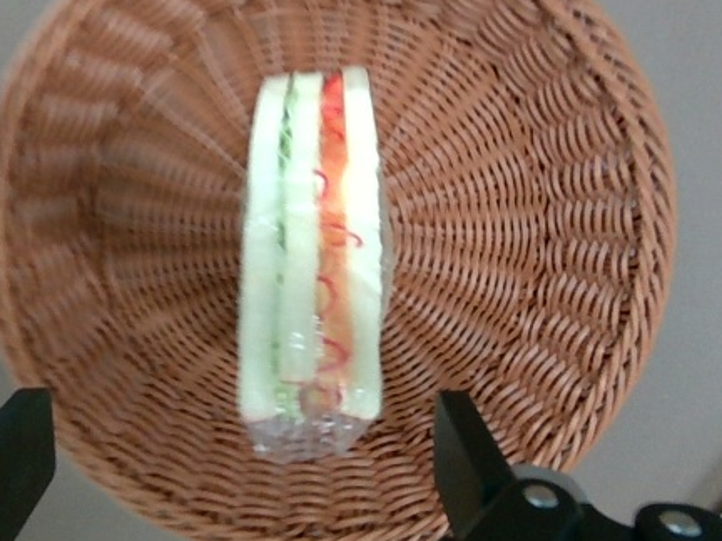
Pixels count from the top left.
Looking at the picture, what's the actual width of the sandwich?
around 4.7 centimeters

At what distance from the camera does the sandwich appear?
around 20.9 centimeters

How long is the sandwich in reality?
around 13.9 centimeters

Find the real distance, not the image one, between the sandwich at (x=313, y=261) and the basket at (x=92, y=167).
around 14.6 centimeters

Distance of the basket from the lens?
around 30.8 centimeters

